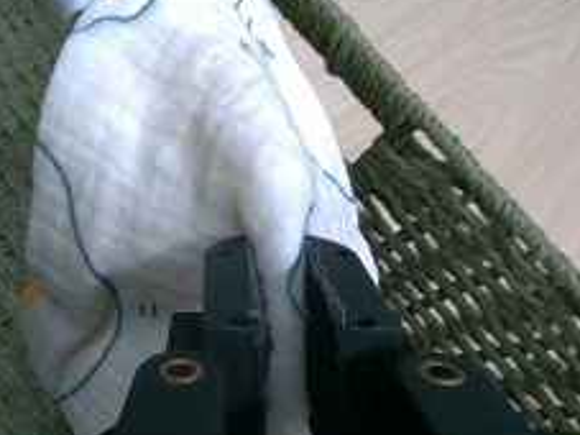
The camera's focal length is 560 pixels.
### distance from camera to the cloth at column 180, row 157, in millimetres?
118 millimetres

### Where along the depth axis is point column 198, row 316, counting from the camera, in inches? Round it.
4 inches

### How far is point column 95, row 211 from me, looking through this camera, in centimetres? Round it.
12 centimetres

